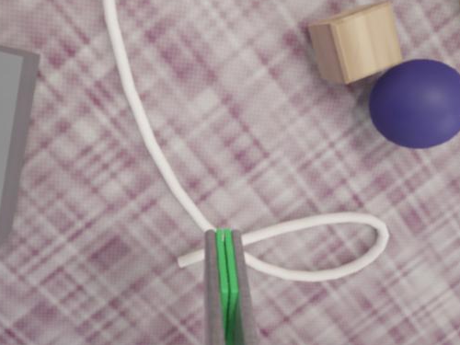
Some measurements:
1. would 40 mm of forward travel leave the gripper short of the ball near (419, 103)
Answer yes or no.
yes
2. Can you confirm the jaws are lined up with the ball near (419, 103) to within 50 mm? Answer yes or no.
no
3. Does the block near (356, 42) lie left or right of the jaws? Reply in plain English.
For the block near (356, 42), it's right.
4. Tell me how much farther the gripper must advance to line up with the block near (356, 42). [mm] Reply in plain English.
Around 74 mm to go.
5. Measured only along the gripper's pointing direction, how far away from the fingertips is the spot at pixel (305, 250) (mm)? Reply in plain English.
73 mm more.
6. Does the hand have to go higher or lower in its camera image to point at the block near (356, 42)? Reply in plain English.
Needs to go up.
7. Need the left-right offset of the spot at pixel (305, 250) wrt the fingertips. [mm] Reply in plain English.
My estimate is 52 mm to the right.
